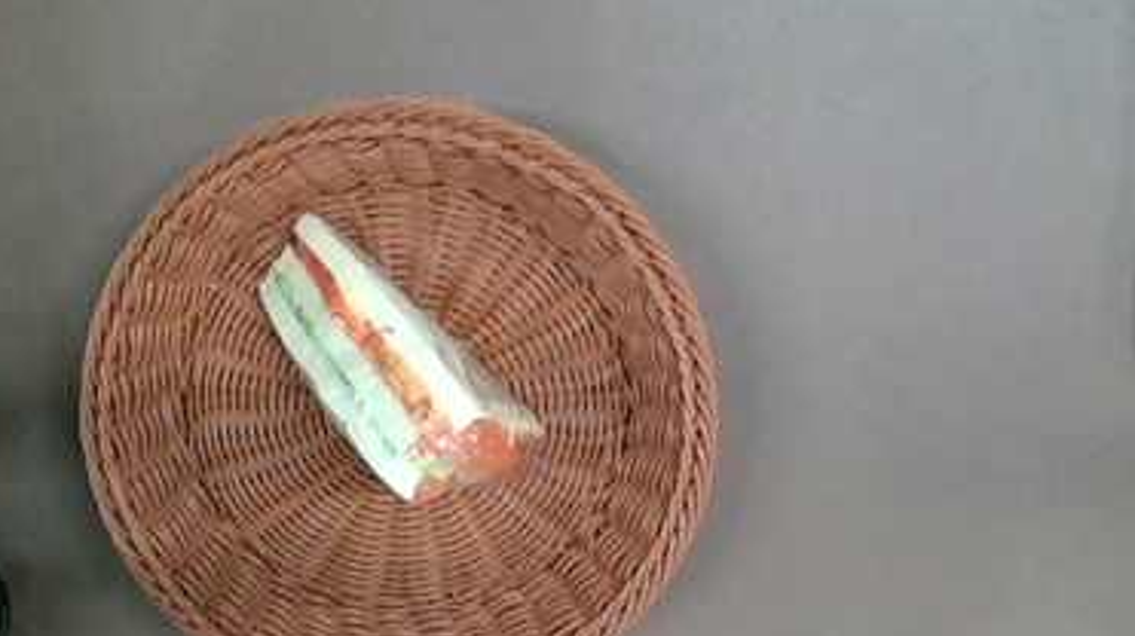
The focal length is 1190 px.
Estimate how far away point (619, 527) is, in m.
0.587
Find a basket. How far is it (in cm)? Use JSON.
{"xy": [341, 594], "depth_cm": 60.8}
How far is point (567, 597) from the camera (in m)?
0.589
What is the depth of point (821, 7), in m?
0.553
